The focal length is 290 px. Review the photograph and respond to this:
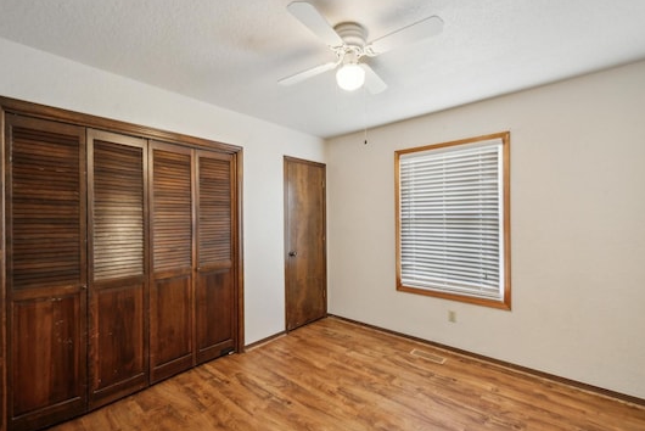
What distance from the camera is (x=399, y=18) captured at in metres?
1.65

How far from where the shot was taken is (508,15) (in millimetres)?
1574

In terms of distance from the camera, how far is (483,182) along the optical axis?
273cm

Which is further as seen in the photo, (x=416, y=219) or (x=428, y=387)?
(x=416, y=219)

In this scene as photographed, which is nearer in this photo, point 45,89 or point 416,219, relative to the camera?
point 45,89

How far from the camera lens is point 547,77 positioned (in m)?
2.23

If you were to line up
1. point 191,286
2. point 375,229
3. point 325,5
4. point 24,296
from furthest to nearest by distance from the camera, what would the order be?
point 375,229 → point 191,286 → point 24,296 → point 325,5

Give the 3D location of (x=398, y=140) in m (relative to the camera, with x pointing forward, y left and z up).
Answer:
(3.41, -0.92, 0.87)

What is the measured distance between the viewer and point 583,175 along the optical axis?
216 cm

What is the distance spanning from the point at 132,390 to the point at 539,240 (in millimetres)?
3611

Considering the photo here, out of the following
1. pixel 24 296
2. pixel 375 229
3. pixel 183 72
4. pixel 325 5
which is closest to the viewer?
pixel 325 5

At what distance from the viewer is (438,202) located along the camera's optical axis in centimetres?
306

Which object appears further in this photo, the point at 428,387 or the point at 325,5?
the point at 428,387

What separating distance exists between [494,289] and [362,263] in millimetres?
1587

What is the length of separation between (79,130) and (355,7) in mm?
2080

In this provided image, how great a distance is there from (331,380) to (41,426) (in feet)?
6.51

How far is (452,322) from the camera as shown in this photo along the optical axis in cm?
290

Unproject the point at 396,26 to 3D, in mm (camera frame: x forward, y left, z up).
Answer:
(1721, -444, 1103)

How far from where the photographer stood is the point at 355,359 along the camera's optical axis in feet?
9.24

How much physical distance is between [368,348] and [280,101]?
268cm

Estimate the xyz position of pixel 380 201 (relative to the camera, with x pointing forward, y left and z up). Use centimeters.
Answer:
(358, -74, 17)

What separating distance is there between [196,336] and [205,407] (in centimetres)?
74

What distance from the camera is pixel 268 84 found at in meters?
2.53
